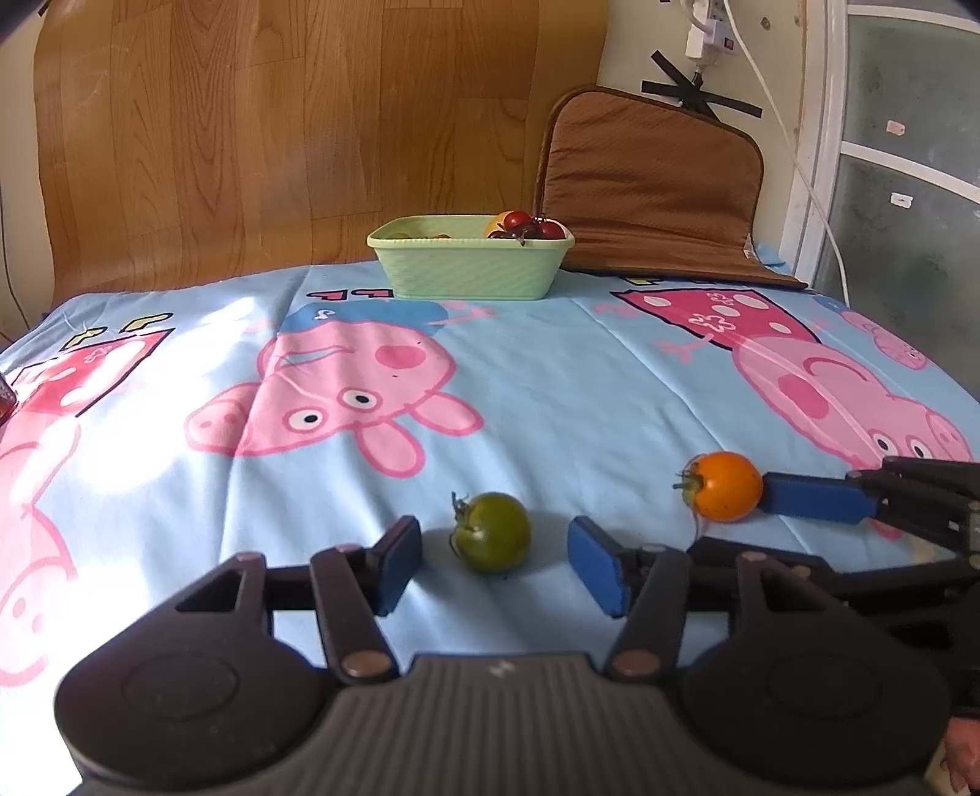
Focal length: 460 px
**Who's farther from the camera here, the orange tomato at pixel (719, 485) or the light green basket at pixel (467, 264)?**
the light green basket

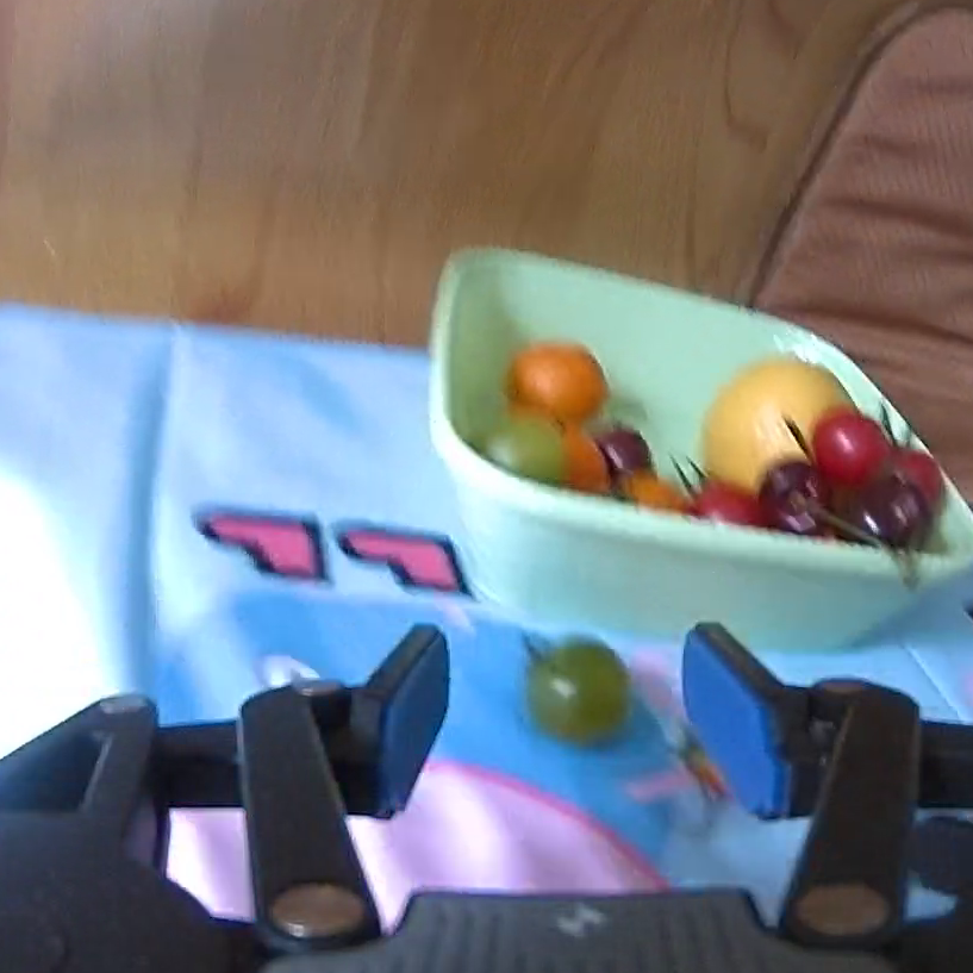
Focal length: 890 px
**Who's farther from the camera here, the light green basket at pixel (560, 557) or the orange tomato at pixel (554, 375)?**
the orange tomato

